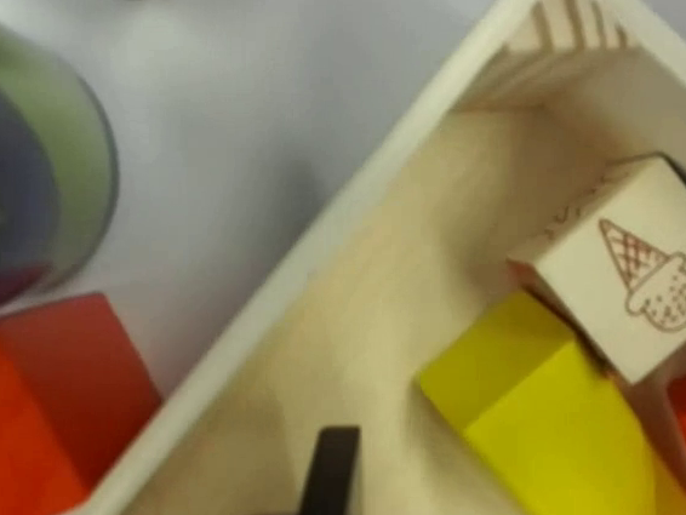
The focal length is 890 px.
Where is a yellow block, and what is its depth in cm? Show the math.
Pixel: (558, 442)
Opposite edges: (505, 488), (618, 389)
Size in the image = sqrt((618 - 505)**2 + (488 - 389)**2) = 150 px
Actual size ~ 2.7 cm
Distance = focal length * actual size / size in the image = 890 * 2.7 / 150 = 16.0 cm
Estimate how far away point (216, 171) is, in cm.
17.2
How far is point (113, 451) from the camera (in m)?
0.140
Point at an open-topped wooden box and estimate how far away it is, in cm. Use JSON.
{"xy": [388, 279], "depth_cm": 17.7}
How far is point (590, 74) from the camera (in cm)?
14.5
